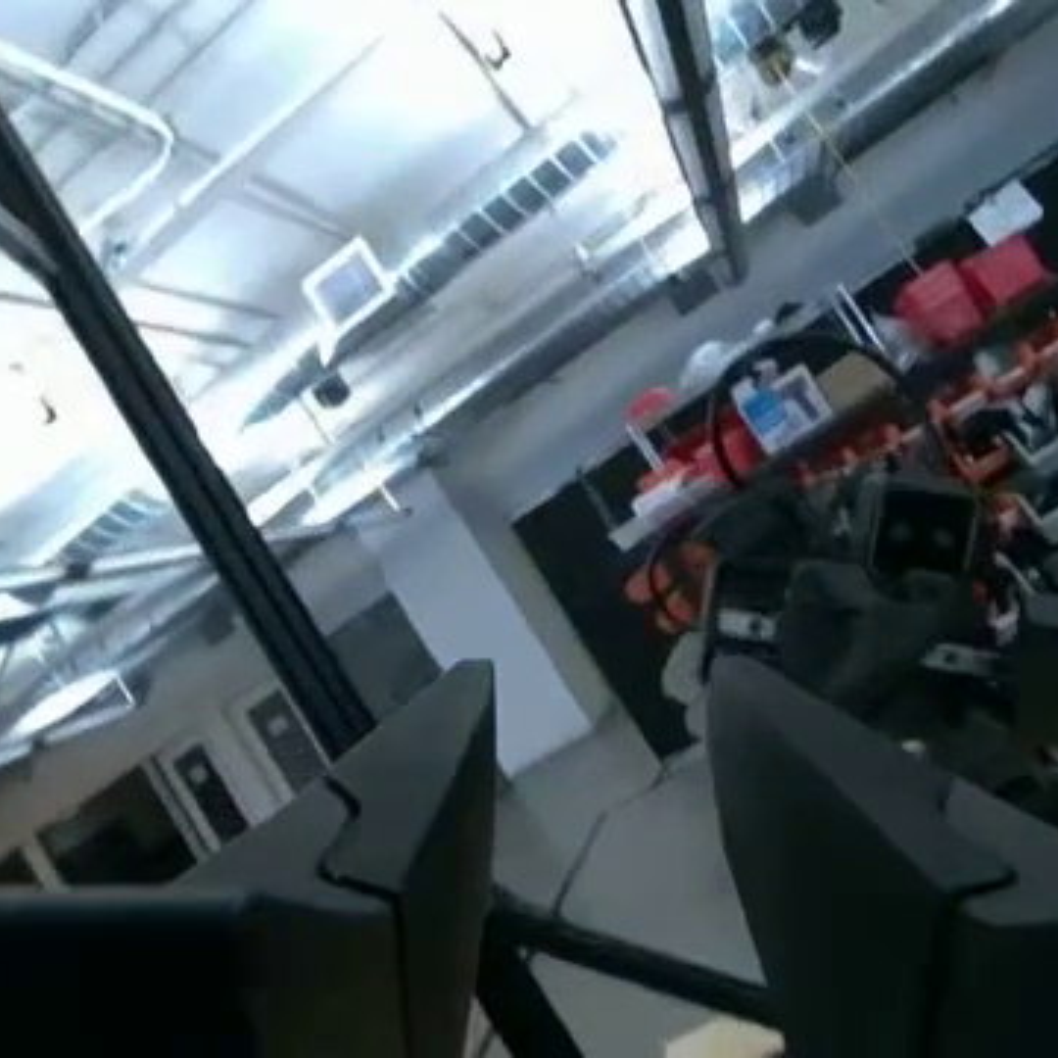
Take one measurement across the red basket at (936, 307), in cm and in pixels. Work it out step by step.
Real size ~ 15.9 cm
Opposite edges: (920, 277), (955, 339)
Apparent size = sqrt((955 - 920)**2 + (339 - 277)**2) = 71 px
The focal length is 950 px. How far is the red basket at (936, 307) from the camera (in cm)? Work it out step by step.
Distance from the camera = focal length * real size / apparent size = 950 * 15.9 / 71 = 212.7 cm
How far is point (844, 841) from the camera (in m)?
0.07
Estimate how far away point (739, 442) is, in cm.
233.7
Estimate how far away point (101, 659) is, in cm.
507.8
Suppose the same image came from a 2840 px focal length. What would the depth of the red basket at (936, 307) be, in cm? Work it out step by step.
Distance from the camera = focal length * real size / apparent size = 2840 * 15.9 / 71 = 636.0 cm
